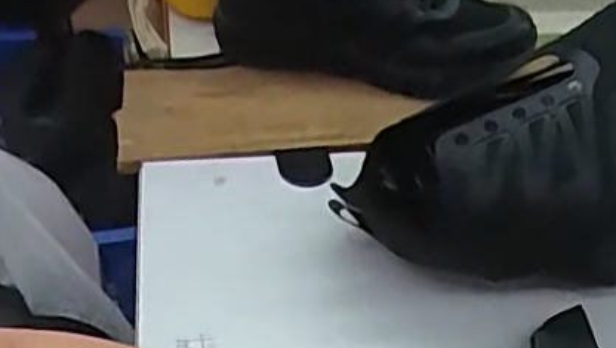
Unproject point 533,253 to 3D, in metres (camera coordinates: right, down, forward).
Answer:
(0.134, 0.047, 0.490)

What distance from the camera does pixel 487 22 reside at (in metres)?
0.66

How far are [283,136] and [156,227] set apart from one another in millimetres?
117

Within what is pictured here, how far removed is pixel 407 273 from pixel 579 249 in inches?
4.03

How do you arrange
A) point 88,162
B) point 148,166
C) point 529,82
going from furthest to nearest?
point 88,162 → point 148,166 → point 529,82

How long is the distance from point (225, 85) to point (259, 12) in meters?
0.07

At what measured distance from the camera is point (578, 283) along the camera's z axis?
1.624 ft

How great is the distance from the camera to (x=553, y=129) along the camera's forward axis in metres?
0.47

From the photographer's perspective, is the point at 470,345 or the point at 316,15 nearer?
the point at 470,345

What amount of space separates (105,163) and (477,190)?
0.41 metres

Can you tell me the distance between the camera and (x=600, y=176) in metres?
0.47

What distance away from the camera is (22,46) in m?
1.02

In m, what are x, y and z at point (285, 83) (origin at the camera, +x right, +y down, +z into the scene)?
(-0.019, -0.074, 0.682)

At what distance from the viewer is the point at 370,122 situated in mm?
648

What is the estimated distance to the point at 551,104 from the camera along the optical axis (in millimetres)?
479

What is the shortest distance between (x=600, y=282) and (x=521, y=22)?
0.25 meters

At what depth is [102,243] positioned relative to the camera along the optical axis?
816 millimetres

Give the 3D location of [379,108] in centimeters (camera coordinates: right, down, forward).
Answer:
(5.5, -5.0, 63.8)

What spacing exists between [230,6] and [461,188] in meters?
0.27

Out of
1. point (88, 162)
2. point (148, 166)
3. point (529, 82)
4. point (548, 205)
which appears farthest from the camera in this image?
point (88, 162)

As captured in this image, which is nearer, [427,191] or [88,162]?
[427,191]

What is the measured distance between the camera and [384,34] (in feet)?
2.13

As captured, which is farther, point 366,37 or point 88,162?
point 88,162
